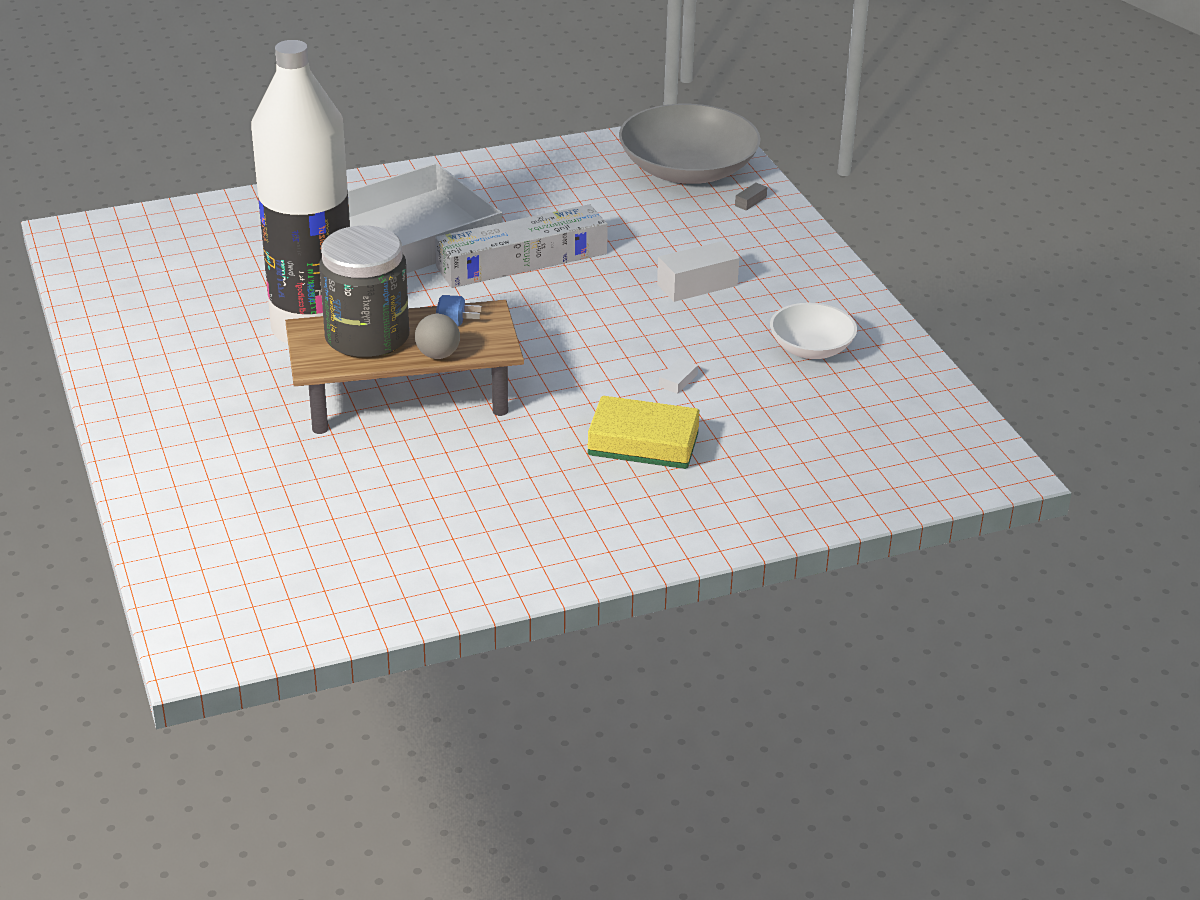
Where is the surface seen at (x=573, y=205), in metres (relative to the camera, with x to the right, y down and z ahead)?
(-0.030, -0.278, 2.262)

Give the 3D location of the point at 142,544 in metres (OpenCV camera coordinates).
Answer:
(-0.407, 0.084, 1.766)

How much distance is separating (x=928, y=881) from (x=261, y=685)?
1.331m

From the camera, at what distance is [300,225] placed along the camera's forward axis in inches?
76.21

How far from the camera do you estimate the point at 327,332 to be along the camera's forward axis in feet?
6.194

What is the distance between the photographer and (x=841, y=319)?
2045 mm

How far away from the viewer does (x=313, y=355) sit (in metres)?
1.891

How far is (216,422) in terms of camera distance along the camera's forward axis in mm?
1915

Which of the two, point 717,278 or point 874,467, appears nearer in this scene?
point 874,467

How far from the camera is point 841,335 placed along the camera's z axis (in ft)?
6.689

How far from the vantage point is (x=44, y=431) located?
11.364 feet

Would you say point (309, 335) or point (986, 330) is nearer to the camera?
point (309, 335)

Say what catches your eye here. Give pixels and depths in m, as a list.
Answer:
- sponge (643,432): 1.867 m
- jar (364,291): 1.837 m

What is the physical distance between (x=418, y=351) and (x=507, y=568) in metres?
0.266

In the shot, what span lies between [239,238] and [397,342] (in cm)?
38.8

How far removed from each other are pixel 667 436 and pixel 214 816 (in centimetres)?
119.3

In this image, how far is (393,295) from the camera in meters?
1.855
